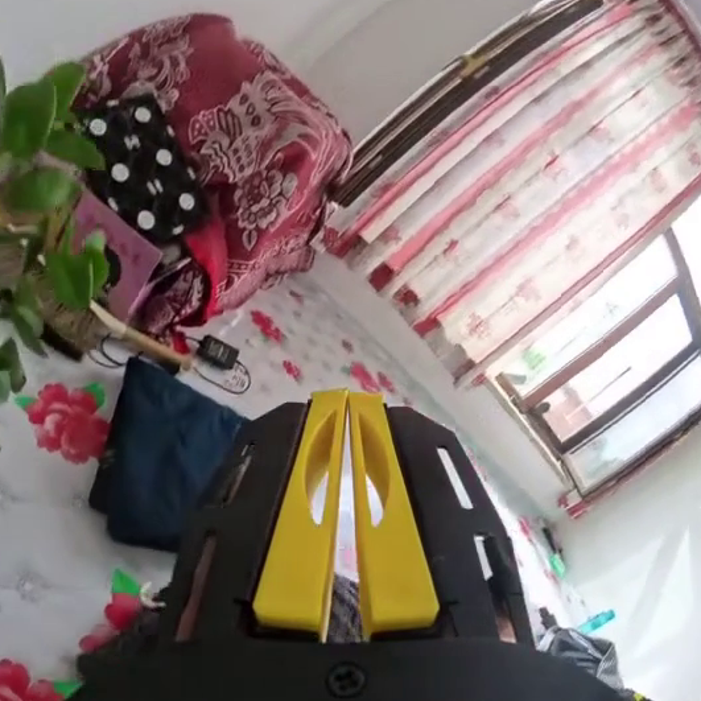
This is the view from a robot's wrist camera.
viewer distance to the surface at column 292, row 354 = 1.37 meters
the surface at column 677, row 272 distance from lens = 2.03 meters
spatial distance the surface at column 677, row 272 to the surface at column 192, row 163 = 3.00 meters
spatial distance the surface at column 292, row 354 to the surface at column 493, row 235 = 1.22 meters
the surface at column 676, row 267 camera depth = 2.01 meters
